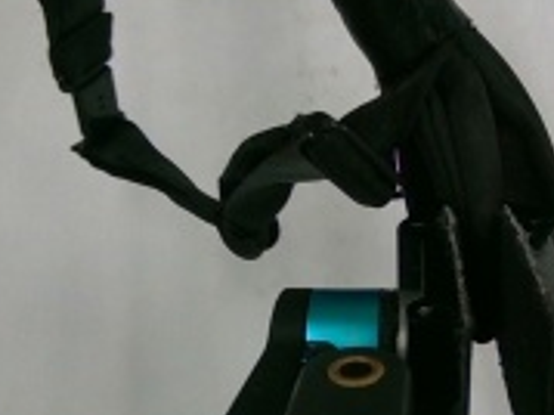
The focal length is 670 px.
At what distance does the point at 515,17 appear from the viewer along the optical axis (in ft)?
0.788

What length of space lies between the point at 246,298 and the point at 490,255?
5.44 inches

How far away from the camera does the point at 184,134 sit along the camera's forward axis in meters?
0.250

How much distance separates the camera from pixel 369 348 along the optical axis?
2.94 inches

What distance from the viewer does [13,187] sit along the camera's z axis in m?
0.258

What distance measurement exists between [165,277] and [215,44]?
0.298ft

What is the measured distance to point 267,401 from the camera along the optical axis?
76 mm

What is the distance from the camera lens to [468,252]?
90 millimetres

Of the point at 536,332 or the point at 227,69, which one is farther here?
the point at 227,69

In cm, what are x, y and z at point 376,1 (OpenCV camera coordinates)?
(1.3, -2.6, 8.5)

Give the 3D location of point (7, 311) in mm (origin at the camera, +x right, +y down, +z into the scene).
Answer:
(-86, 34, 239)

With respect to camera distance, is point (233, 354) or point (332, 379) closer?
point (332, 379)

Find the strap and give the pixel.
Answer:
(372, 100)

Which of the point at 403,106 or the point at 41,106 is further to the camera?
the point at 41,106

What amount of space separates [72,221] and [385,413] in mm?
200

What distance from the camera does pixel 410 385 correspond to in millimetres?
69

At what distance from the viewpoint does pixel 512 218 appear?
0.087 m

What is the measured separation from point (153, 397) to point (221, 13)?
14.4 centimetres
